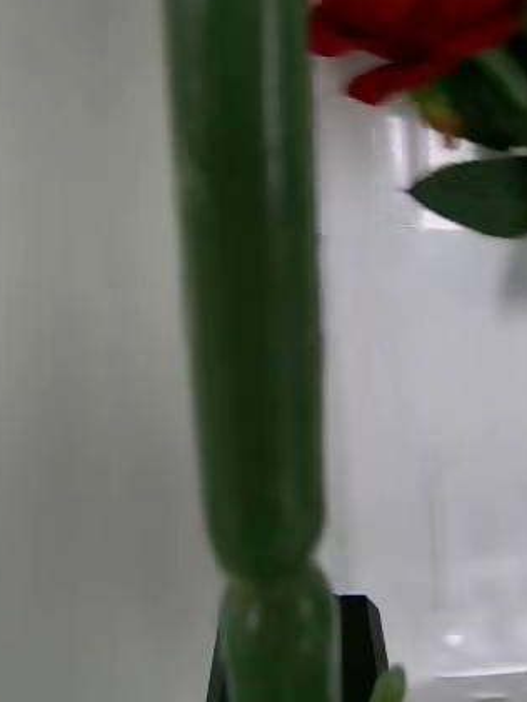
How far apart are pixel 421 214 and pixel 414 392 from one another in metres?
0.071

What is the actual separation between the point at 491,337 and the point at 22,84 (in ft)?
0.685

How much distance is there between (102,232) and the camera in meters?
0.260

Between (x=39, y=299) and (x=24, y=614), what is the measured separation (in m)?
0.141

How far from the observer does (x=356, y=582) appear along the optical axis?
11.26 inches

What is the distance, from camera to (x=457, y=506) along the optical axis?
0.901ft

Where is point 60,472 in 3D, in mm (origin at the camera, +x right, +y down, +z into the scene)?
(-85, 51, 285)

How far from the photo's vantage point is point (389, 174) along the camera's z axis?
0.245 metres

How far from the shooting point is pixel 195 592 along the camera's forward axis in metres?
0.295

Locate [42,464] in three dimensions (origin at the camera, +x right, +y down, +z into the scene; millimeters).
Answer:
(-93, 47, 284)

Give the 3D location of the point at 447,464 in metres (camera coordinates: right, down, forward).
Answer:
(0.076, 0.046, 0.271)

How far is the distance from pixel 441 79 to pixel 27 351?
19.2 centimetres

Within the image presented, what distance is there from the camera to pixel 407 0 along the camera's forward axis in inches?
7.55

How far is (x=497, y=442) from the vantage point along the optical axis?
267mm

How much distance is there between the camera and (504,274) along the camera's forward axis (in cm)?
25.1

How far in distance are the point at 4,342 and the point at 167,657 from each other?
156mm

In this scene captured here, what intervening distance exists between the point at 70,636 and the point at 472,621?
0.573 feet

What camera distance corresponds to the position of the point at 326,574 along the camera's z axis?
0.890 feet
